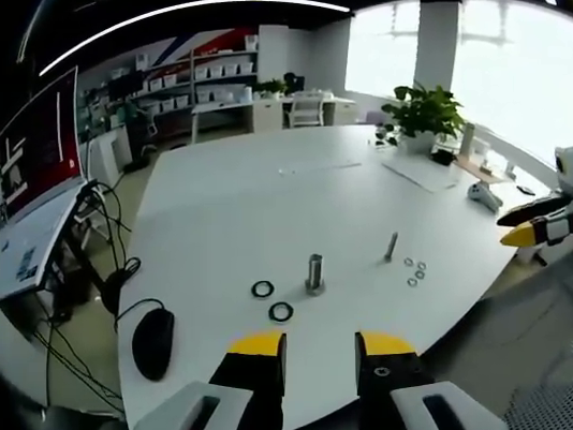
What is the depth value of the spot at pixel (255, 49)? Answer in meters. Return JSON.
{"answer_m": 4.937}
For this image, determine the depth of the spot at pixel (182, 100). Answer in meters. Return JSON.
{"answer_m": 4.893}
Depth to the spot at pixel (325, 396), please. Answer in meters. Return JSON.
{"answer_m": 0.202}
